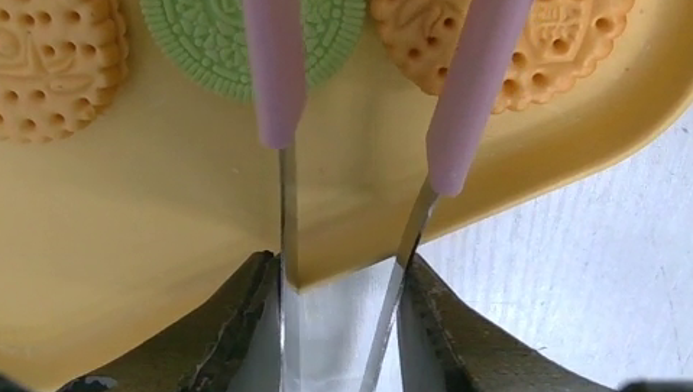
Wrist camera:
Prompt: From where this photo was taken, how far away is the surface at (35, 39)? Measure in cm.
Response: ~12 cm

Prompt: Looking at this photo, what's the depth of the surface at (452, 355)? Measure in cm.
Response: ~9 cm

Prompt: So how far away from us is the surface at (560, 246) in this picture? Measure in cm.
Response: ~16 cm

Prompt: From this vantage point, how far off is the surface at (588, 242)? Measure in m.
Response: ~0.16 m

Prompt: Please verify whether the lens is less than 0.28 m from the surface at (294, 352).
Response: yes

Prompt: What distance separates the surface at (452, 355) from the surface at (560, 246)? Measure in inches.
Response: ~3 in

